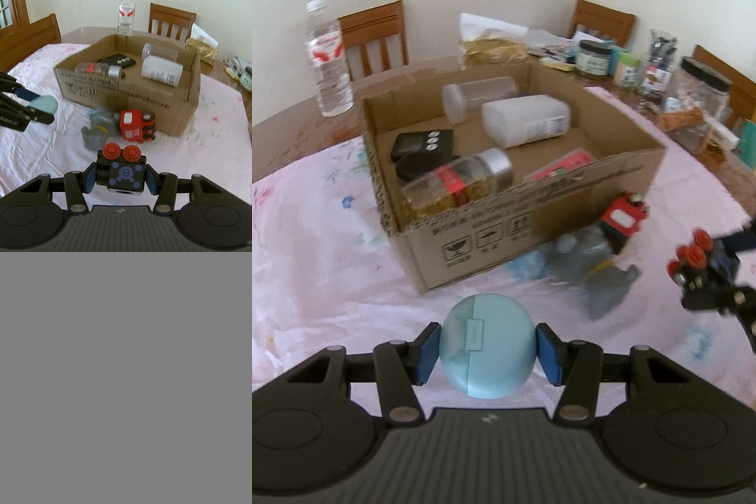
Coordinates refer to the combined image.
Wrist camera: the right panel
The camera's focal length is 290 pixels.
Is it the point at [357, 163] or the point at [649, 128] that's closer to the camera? The point at [357, 163].
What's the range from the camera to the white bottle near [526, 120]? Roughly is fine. 28 cm.
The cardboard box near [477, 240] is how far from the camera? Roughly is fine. 20 cm.
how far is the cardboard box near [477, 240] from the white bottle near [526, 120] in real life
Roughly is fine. 16 cm.
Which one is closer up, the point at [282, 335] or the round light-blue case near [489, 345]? The round light-blue case near [489, 345].
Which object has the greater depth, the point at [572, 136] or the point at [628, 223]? The point at [572, 136].
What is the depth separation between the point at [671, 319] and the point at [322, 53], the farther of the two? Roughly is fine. 8 cm.
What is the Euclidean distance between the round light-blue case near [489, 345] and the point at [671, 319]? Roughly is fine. 18 cm.
